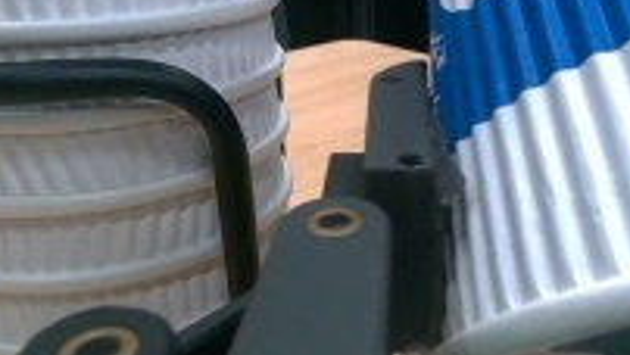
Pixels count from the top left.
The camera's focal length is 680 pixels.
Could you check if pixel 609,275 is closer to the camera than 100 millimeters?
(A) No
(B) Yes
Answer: B
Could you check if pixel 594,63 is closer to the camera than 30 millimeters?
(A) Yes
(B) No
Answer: B
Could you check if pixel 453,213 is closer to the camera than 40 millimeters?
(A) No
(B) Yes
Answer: A
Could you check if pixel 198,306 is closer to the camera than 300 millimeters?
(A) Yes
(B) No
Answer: A
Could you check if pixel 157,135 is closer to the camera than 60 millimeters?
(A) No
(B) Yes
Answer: A
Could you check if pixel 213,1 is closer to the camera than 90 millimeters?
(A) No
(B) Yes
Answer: A
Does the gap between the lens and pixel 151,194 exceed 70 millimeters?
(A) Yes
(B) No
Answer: A
